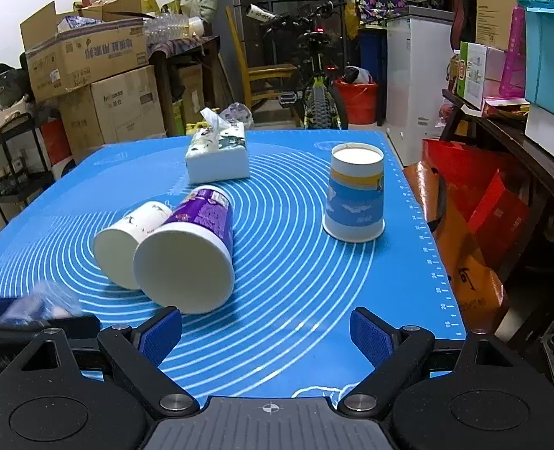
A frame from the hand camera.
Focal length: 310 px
purple paper cup pixel	(191, 255)
foreground pick, point (107, 303) vs point (186, 353)	point (186, 353)
pixel of the blue-and-white paper cup	(355, 197)
blue silicone mat position in the image	(292, 301)
dist the tissue box at pixel (219, 152) to point (266, 160) (cm)	10.0
